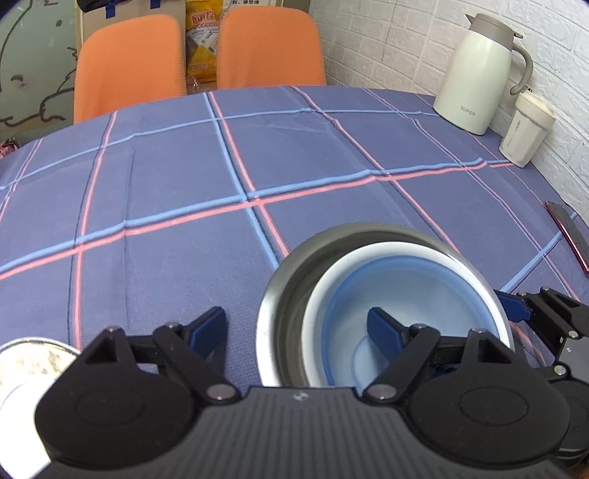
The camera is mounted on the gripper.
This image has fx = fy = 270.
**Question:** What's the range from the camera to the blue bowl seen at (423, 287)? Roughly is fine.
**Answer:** From where the picture was taken, the blue bowl seen at (423, 287) is about 14 centimetres away.

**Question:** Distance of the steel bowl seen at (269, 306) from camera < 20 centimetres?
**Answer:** yes

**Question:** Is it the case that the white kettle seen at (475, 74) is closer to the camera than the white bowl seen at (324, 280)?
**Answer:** no

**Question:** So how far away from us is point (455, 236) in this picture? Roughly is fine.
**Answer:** In this image, the depth of point (455, 236) is roughly 23 centimetres.

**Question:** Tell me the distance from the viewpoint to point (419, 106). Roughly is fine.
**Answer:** The camera is separated from point (419, 106) by 48 centimetres.

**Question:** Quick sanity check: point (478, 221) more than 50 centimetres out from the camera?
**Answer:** no

